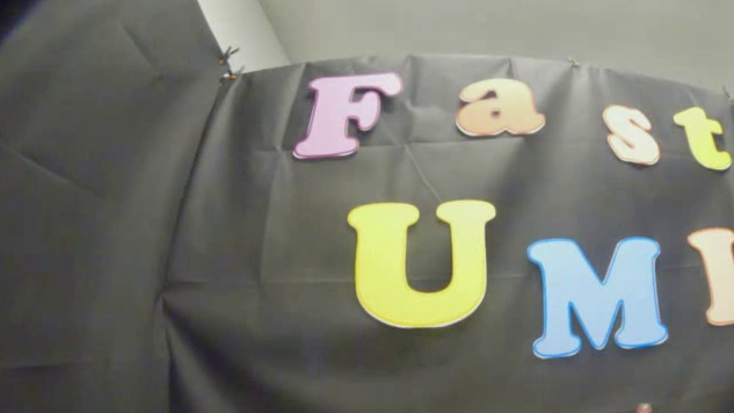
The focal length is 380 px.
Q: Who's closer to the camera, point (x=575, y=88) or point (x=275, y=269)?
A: point (x=275, y=269)
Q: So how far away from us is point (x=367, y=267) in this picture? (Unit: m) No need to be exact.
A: 0.86
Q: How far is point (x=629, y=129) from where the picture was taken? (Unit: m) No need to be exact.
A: 0.95
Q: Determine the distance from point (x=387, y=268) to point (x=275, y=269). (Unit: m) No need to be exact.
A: 0.28
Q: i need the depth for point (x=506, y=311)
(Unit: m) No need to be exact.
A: 0.77
